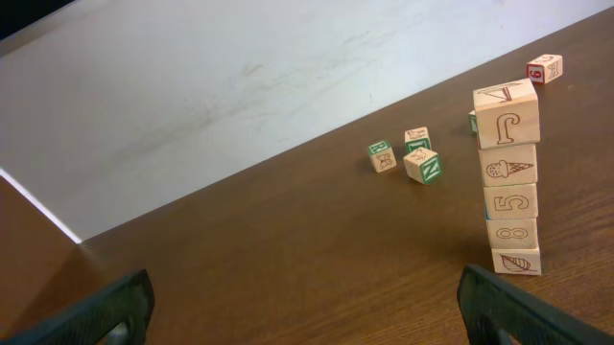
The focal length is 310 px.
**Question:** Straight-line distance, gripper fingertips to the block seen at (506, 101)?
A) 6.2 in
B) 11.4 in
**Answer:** A

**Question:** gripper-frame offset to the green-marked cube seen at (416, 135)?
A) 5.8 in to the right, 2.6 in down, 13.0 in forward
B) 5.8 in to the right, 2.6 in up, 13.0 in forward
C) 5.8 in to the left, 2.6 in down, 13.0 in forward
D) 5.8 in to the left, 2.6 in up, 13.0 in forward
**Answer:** A

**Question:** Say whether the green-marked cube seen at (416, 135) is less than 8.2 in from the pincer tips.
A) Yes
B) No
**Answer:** B

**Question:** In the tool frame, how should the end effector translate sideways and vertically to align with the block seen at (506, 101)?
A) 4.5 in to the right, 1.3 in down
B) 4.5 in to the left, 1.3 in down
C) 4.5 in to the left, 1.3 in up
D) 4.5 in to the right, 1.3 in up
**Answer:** D

